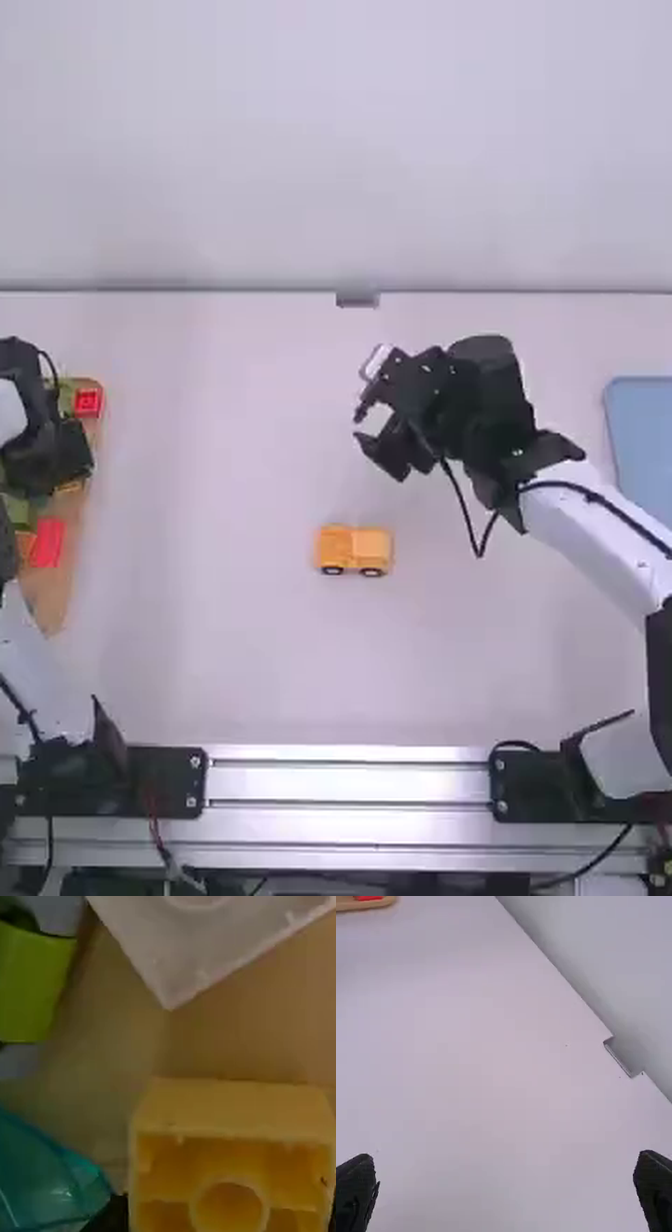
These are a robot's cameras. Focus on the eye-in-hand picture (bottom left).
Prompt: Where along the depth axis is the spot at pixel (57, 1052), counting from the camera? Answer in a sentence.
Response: The camera depth at the spot at pixel (57, 1052) is 10 centimeters.

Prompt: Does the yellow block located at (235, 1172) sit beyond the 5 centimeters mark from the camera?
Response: yes

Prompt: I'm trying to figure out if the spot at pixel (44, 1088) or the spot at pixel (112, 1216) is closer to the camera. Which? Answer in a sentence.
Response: The spot at pixel (44, 1088) and the spot at pixel (112, 1216) differ in depth, and the closer of them is the spot at pixel (112, 1216).

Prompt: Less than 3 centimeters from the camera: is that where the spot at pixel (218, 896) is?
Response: no

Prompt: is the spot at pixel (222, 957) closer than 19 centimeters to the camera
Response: yes

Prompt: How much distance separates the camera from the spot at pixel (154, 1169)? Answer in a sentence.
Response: Seen from the camera, the spot at pixel (154, 1169) lies at a depth of 8 centimeters.

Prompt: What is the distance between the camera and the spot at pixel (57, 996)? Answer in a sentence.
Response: The camera sees the spot at pixel (57, 996) at a depth of 8 centimeters.

